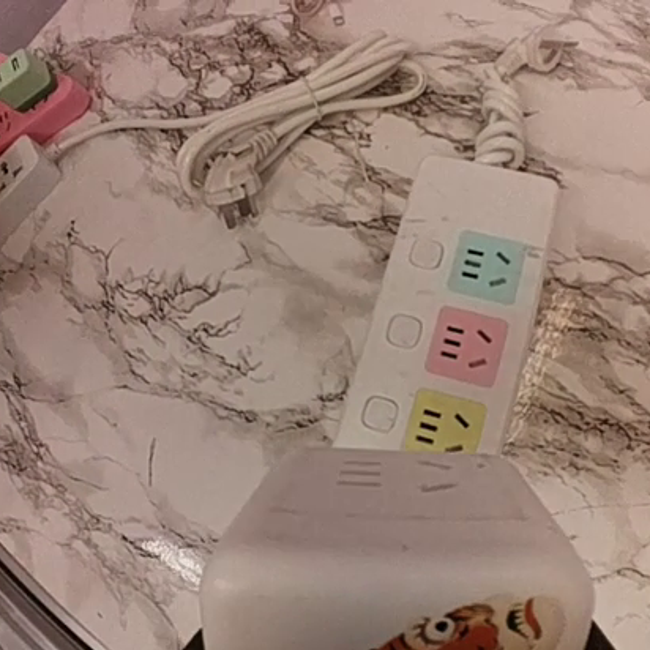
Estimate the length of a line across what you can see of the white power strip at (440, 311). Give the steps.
Real size ≈ 7.6 cm
Endpoints: (381, 295), (530, 336)
Apparent size = √((530 − 381)² + (336 − 295)²) = 155 px
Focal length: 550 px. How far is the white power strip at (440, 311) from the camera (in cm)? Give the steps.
Depth = focal length × real size ÷ apparent size = 550 × 7.6 ÷ 155 = 27.0 cm
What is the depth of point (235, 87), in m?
0.353
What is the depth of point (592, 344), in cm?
27.6
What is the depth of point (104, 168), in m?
0.359
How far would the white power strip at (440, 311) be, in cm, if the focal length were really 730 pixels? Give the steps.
Depth = focal length × real size ÷ apparent size = 730 × 7.6 ÷ 155 = 35.8 cm
